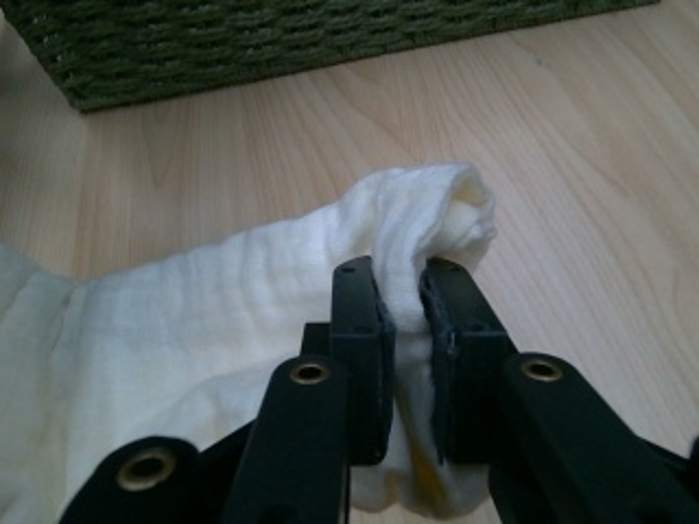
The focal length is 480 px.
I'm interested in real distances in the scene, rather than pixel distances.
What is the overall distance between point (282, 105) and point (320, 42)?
4.3 centimetres

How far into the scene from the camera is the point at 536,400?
61 millimetres

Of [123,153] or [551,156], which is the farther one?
[123,153]

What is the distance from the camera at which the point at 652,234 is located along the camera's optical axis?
0.716ft

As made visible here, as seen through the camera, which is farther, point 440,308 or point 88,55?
point 88,55

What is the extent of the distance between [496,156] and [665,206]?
83 mm

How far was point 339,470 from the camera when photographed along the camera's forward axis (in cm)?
4.9

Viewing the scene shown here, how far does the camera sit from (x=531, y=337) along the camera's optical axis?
19.8 centimetres

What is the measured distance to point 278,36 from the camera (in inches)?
10.58

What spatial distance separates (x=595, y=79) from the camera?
0.892 feet

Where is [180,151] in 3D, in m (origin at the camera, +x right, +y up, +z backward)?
(-0.094, 0.061, -0.265)

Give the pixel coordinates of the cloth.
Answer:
(112, 328)

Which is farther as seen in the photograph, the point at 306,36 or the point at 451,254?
the point at 306,36

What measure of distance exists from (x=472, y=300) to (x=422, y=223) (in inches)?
0.76

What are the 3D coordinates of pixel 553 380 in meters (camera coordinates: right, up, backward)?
(0.028, -0.016, -0.065)

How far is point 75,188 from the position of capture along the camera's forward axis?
256 millimetres

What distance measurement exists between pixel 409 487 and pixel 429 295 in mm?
33

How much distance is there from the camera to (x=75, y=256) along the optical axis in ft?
0.766
